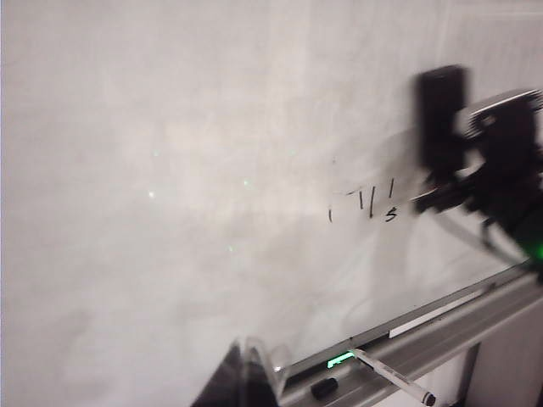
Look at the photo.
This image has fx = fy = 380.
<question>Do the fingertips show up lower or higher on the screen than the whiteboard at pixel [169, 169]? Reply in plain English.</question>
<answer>The fingertips are lower in the picture.</answer>
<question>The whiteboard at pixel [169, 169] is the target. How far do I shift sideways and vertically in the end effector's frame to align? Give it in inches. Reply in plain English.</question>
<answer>Move the gripper 3.3 inches to the left and 1.9 inches down.</answer>
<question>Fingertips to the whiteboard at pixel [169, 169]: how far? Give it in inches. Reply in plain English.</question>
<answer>That's about 9.7 inches.</answer>
